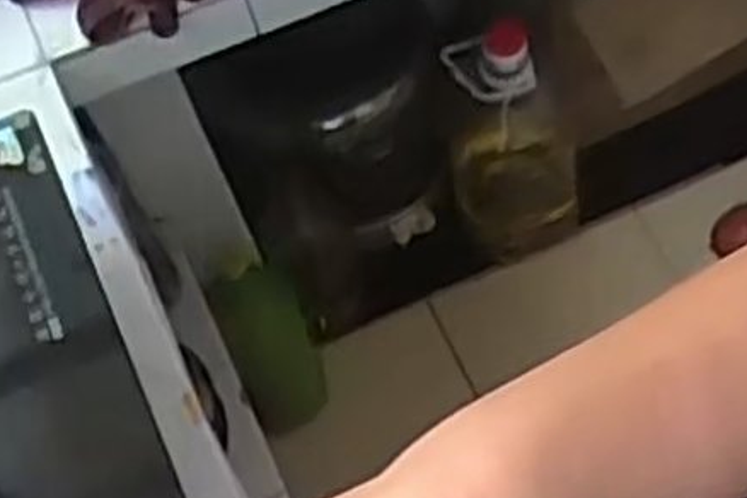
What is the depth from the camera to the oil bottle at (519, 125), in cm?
150.0
